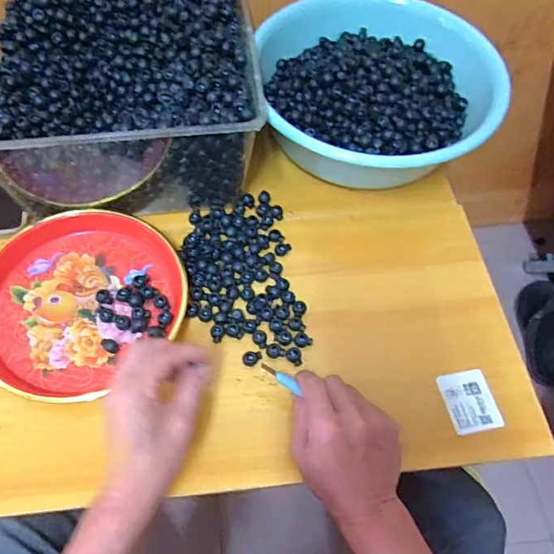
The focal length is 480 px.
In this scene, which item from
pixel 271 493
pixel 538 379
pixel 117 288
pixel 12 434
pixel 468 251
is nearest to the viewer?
pixel 12 434

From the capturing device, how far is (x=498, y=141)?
36.86 inches

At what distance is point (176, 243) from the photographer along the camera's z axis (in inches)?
20.91

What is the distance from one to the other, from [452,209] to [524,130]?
17.10 inches

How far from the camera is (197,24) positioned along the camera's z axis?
1.693ft

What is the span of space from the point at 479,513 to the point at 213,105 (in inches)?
21.16

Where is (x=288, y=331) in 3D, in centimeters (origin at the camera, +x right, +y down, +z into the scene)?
(1.1, 5.8, 49.5)

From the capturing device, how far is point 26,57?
51.6cm

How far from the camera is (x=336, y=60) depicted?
1.841 feet

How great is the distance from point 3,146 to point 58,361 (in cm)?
20.9

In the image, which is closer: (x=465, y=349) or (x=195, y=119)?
(x=195, y=119)

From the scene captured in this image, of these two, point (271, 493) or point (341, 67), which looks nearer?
point (341, 67)

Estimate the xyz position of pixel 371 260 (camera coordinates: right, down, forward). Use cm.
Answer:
(10.5, -1.7, 55.1)

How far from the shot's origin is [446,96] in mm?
602

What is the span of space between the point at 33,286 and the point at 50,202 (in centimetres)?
9.5

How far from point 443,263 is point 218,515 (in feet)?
1.988

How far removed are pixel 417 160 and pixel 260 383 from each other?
11.65 inches

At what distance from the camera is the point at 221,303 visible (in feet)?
1.652

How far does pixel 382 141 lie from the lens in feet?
1.839

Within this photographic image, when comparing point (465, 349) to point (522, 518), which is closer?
point (465, 349)

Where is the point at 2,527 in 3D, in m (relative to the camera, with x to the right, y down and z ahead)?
(-0.309, 0.282, 0.499)

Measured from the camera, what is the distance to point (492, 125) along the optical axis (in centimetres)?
52.4

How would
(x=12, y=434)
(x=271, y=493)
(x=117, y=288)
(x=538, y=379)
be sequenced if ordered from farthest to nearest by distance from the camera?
(x=538, y=379), (x=271, y=493), (x=117, y=288), (x=12, y=434)
